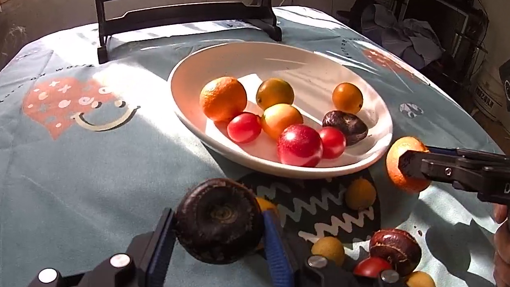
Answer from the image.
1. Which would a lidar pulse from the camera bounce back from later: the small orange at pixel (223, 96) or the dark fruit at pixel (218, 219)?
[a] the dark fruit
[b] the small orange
b
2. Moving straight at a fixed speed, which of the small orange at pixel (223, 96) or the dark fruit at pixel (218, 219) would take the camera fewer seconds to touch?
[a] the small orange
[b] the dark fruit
b
